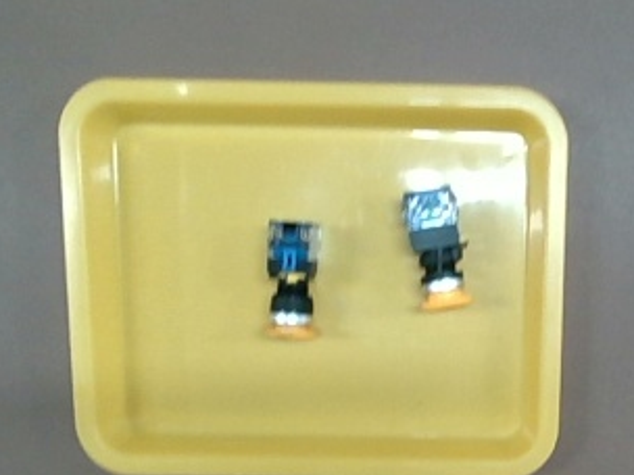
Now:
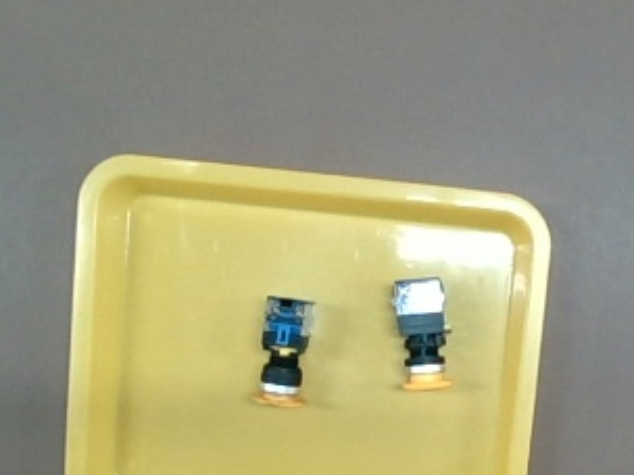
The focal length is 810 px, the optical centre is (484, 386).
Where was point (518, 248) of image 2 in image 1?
[532, 148]
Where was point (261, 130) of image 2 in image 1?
[247, 42]
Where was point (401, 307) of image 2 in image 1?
[412, 221]
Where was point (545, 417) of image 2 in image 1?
[574, 329]
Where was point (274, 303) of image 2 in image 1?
[276, 227]
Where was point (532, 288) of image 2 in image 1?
[550, 190]
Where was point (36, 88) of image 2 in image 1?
[2, 16]
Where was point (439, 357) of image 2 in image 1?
[456, 272]
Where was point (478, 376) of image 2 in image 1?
[499, 290]
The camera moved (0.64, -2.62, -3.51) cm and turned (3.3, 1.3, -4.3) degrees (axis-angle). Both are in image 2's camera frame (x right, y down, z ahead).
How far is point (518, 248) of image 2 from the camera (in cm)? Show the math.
Same point in image 1: (532, 148)
Lens distortion: small
Without the rotation = (532, 148) rotated by (-3.3, -1.3, 4.3) degrees = (529, 202)
Disparity in y = 202 - 248 = -46 px
Pixels from centre = 202 - 386 = -184 px
Depth = (focal length · move down - pixels from centre · move ahead) / disparity = (810 · (-2.62) - (-184) · (-3.51)) / (-46) = (-2122.2 - 645.84) / (-46) = -2768.04 / (-46) = 60.2 cm
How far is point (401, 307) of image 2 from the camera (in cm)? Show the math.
Same point in image 1: (412, 221)
Lens distortion: small
Without the rotation = (412, 221) rotated by (-3.3, -1.3, 4.3) degrees = (405, 263)
Disparity in y = 263 - 307 = -44 px
Pixels from centre = 263 - 386 = -123 px
Depth = (focal length · move down - pixels from centre · move ahead) / disparity = (810 · (-2.62) - (-123) · (-3.51)) / (-44) = (-2122.2 - 431.73) / (-44) = -2553.93 / (-44) = 58.0 cm
